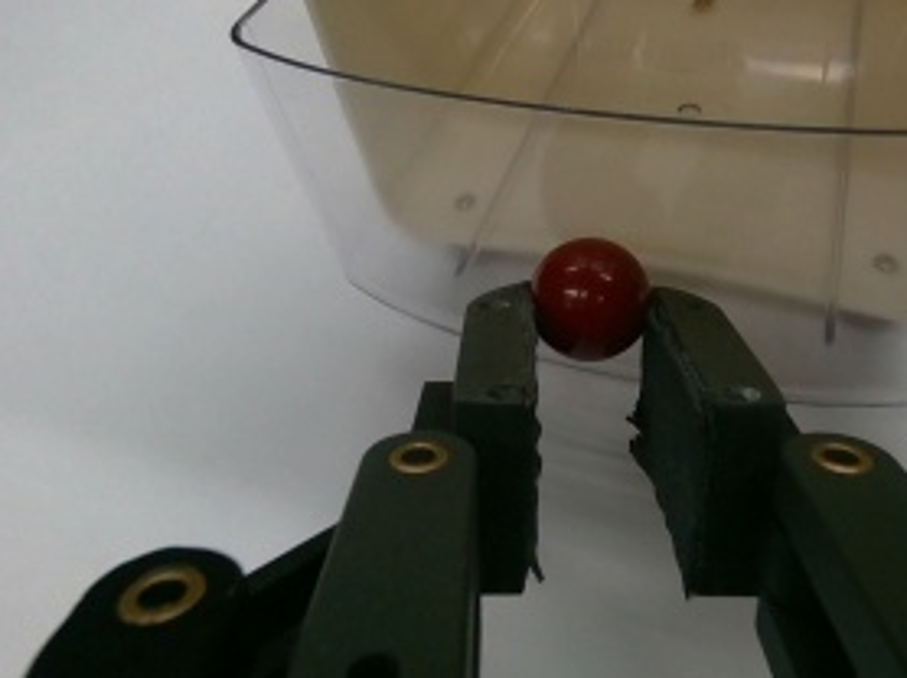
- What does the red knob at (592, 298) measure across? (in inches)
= 0.6
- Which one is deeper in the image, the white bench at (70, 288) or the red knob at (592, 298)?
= white bench
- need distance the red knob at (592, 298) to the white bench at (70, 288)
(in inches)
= 7.0
